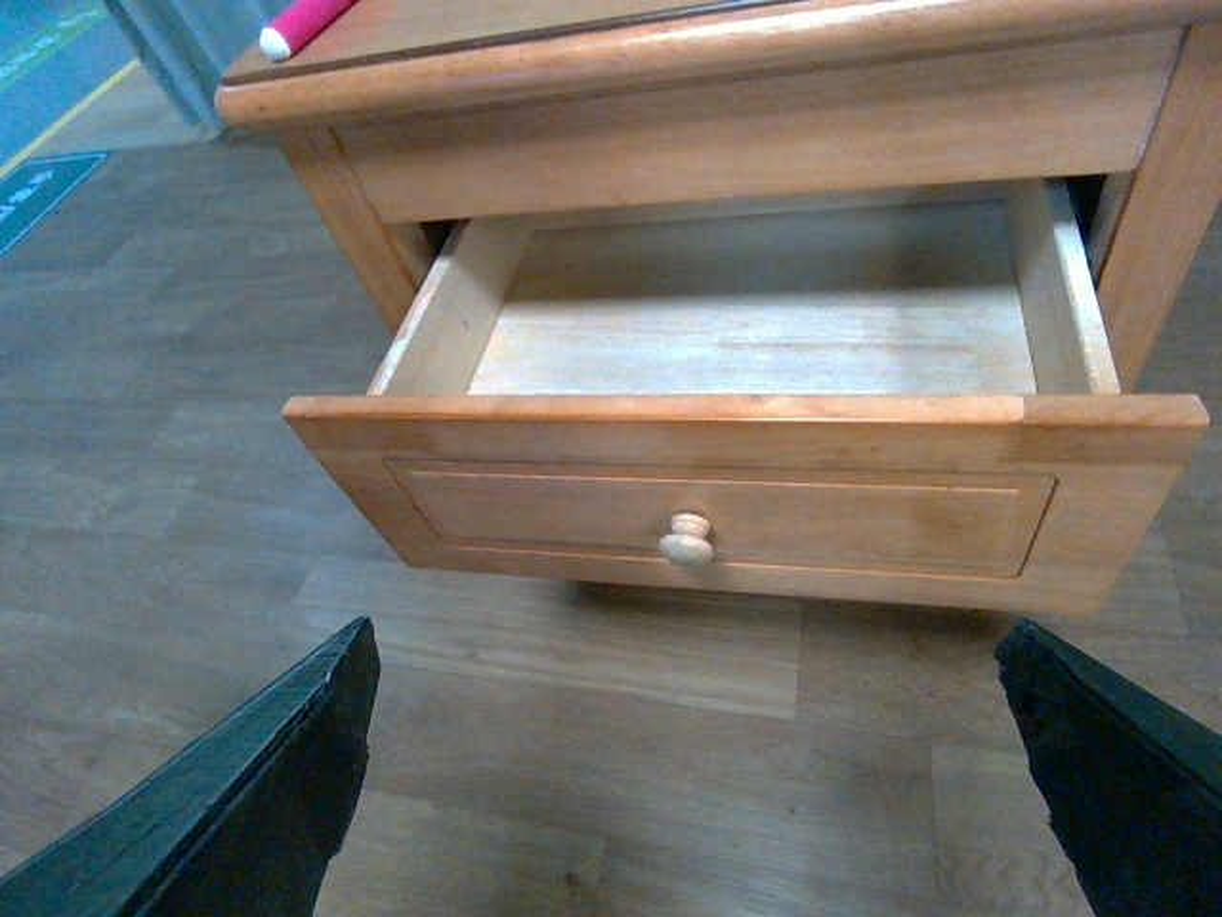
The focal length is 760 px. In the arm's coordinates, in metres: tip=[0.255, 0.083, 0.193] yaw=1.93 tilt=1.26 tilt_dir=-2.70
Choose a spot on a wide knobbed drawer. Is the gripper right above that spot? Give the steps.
Wide knobbed drawer: pixel (745, 518)
Where the gripper would land: below the picture
Gap right in the picture ≈ 0.007 m
Gap up in the picture ≈ 0.166 m
Picture right, in the arm's axes = (cos(yaw), sin(yaw)) = (cos(1.93), sin(1.93)) = (-0.352, 0.936)
Picture up, in the arm's axes = (-sin(yaw), cos(yaw)) = (-0.936, -0.352)
Move = gap right × picture right + gap up × picture up = 0.007 × (-0.352, 0.936) + 0.166 × (-0.936, -0.352) = (-0.158, -0.052) m
New position = tip + move = (0.255, 0.083) + (-0.158, -0.052) = (0.097, 0.031) m
Distance to move = √((-0.158)² + (-0.052)²) = 0.166 m
Lined up (within 0.02 m)? 0.166 ≥ 0.02, so no
